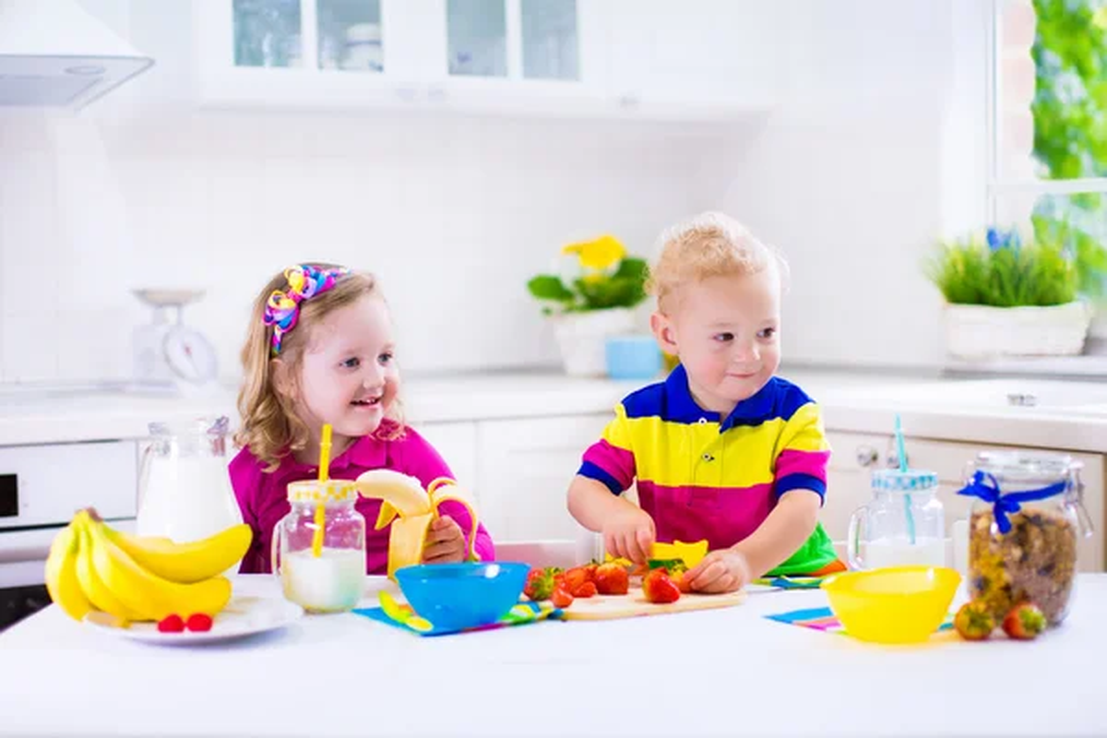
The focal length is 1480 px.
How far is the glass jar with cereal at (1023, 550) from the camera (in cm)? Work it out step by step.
Edges: (999, 452), (999, 625)
True span: about 16.6 cm
Apparent span = 625 - 452 = 173 px
Depth = focal length * true span / apparent span = 1480 * 16.6 / 173 = 142.0 cm
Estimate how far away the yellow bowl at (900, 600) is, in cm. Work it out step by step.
Edges: (821, 587), (959, 587)
True span: about 13.1 cm
Apparent span = 959 - 821 = 138 px
Depth = focal length * true span / apparent span = 1480 * 13.1 / 138 = 140.5 cm
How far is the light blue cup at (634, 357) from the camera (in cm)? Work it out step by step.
Edges: (604, 358), (663, 358)
True span: about 14.5 cm
Apparent span = 663 - 604 = 59 px
Depth = focal length * true span / apparent span = 1480 * 14.5 / 59 = 363.7 cm
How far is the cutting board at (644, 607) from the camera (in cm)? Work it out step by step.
Edges: (562, 611), (745, 592)
True span: about 19.6 cm
Apparent span = sqrt((745 - 562)^2 + (611 - 592)^2) = 184 px
Depth = focal length * true span / apparent span = 1480 * 19.6 / 184 = 157.7 cm
